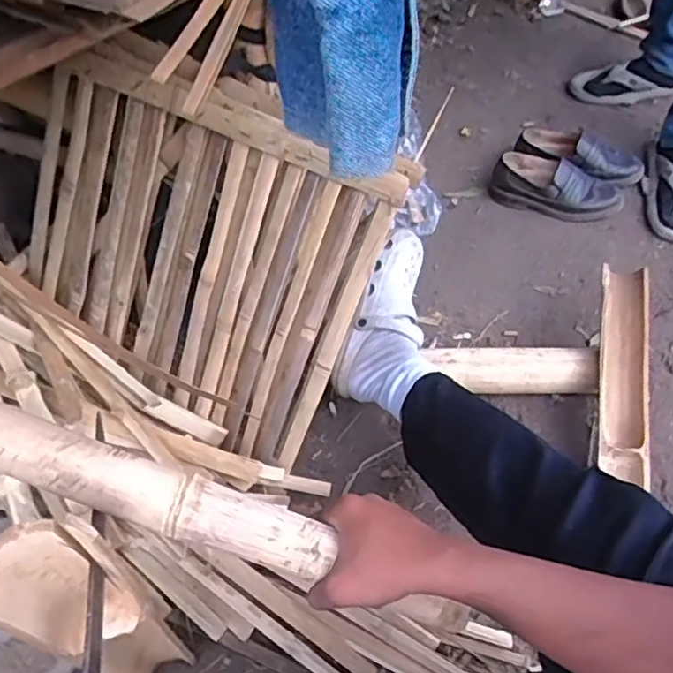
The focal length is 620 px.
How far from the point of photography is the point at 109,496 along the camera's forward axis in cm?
45.7

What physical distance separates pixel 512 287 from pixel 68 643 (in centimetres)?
98.3

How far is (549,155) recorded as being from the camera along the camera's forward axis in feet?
4.37

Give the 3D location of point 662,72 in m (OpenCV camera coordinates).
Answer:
(0.774, -0.615, 1.501)

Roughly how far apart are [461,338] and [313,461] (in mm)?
355

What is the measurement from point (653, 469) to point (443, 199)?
0.70 m

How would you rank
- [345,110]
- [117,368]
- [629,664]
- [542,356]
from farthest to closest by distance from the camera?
[542,356]
[117,368]
[629,664]
[345,110]

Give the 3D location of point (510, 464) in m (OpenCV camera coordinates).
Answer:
(0.187, 0.138, 0.641)

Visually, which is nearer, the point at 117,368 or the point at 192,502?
the point at 192,502

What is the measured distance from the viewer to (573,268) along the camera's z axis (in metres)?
1.24

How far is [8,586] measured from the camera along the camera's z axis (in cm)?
40.4

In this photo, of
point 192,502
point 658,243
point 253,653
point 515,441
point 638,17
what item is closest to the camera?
point 192,502

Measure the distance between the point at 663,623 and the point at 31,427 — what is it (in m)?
0.47

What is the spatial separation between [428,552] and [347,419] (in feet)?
1.93

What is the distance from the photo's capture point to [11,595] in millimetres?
408

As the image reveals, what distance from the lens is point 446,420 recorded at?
0.75m

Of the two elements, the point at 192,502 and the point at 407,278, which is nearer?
the point at 192,502

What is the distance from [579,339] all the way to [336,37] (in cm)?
101.8

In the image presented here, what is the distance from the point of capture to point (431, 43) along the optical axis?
5.741ft

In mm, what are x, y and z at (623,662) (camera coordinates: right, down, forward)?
(192, 218, 380)

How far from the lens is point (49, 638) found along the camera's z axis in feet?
1.51

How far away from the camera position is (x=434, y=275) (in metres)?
1.25

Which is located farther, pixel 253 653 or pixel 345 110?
pixel 253 653
